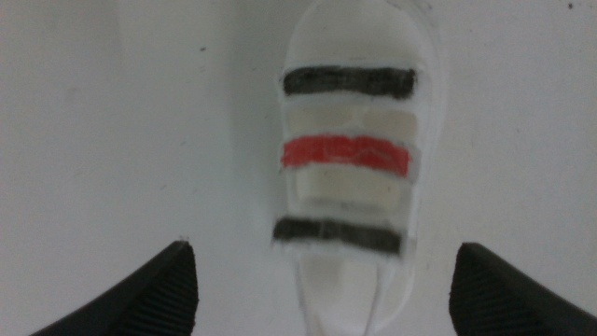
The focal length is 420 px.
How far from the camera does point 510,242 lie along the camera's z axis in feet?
0.523

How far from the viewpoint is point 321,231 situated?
0.126 m

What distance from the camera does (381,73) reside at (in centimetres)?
12.4

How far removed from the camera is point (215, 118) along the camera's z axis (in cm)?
17.8

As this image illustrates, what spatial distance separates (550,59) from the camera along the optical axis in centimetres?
13.8

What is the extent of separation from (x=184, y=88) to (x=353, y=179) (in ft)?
0.300

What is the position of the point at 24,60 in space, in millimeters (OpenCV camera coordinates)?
(-125, -51, 197)

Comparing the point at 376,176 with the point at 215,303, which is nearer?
the point at 376,176

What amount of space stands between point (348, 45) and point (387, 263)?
70 millimetres

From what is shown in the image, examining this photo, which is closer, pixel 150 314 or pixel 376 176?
pixel 150 314

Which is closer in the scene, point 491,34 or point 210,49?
point 491,34

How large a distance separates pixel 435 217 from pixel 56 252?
19.4 cm

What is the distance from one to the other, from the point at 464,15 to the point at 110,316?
0.137 meters

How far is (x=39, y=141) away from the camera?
0.683 feet

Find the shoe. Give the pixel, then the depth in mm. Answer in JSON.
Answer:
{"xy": [347, 177], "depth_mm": 124}

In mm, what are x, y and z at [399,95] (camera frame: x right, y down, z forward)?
(32, -22, 125)

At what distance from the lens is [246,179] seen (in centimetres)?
18.2

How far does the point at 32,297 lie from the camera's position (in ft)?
0.793
